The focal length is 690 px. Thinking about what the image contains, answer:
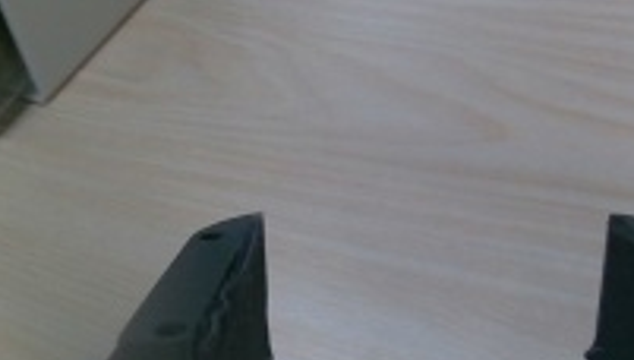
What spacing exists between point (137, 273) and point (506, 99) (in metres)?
0.118

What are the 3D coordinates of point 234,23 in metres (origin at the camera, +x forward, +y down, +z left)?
(0.257, -0.056, 0.029)

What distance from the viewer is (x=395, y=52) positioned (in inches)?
8.95

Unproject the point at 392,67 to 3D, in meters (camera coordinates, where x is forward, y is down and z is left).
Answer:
(0.223, -0.036, -0.025)

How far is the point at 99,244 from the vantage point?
0.205 metres

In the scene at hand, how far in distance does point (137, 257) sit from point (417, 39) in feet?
0.370

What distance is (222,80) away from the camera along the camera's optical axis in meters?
0.238

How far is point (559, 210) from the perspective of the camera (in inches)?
6.90

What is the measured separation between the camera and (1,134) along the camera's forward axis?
24.6 cm

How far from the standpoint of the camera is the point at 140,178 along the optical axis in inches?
8.58

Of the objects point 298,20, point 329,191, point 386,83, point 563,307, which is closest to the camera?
point 563,307

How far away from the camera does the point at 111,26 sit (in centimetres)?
26.6

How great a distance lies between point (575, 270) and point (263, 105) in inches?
4.38

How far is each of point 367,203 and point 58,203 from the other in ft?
0.322

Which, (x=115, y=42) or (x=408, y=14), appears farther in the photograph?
(x=115, y=42)

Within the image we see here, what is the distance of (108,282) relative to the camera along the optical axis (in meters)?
0.196

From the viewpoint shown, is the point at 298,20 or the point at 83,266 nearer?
the point at 83,266

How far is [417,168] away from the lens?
0.195 m

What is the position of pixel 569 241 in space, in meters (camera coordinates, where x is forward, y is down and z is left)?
(0.169, 0.016, -0.064)

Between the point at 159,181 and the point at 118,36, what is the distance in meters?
0.079

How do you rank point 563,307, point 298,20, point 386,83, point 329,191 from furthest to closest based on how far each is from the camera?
point 298,20, point 386,83, point 329,191, point 563,307

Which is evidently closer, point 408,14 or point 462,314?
point 462,314

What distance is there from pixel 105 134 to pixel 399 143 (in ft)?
0.326
